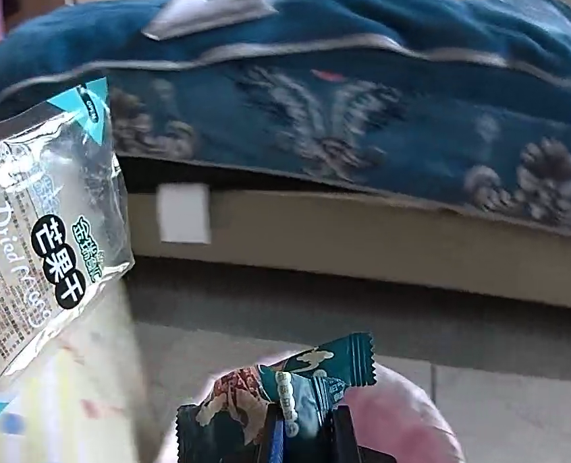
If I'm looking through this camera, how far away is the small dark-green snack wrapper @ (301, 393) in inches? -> 4.3 in.
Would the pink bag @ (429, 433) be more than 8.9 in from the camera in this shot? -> Yep.
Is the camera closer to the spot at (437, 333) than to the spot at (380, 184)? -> Nope.
